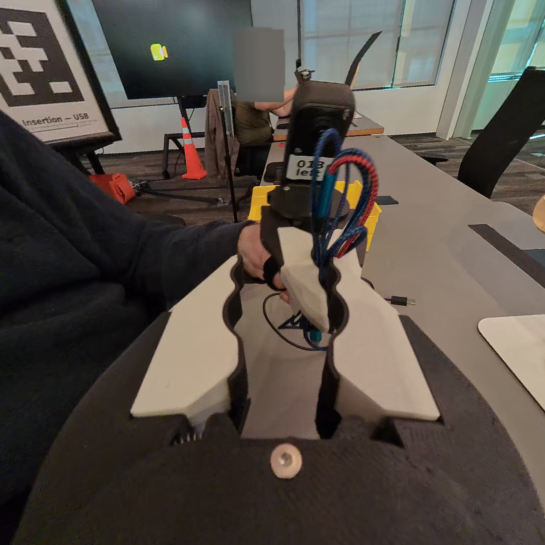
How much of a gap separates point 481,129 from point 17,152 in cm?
603.9

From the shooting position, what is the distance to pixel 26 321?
25.6cm

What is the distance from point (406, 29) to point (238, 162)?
3.869m

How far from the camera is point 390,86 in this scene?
4347 mm

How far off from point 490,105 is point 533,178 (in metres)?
2.309

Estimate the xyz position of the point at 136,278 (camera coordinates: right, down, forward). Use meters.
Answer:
(-0.208, 0.011, 0.409)

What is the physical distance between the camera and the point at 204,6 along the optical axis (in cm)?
289.8

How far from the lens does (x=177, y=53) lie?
10.275ft

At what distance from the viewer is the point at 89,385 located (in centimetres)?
28.2

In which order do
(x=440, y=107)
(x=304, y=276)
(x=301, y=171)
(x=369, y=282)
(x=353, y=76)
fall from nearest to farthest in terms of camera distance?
(x=304, y=276), (x=301, y=171), (x=369, y=282), (x=353, y=76), (x=440, y=107)

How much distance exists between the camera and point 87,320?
0.298m

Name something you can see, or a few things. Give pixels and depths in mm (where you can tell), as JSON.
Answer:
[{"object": "grey table", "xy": [443, 243], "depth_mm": 593}, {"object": "black USB plug", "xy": [401, 300], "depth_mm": 416}, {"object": "thin black cable", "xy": [270, 323]}]

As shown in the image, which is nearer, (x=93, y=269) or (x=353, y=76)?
(x=93, y=269)

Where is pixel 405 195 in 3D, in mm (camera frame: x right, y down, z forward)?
(449, -254, 852)

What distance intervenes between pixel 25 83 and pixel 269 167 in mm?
769

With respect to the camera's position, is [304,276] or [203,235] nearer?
[304,276]

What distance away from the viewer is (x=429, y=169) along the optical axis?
1065 millimetres

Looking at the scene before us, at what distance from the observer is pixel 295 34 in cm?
409.7
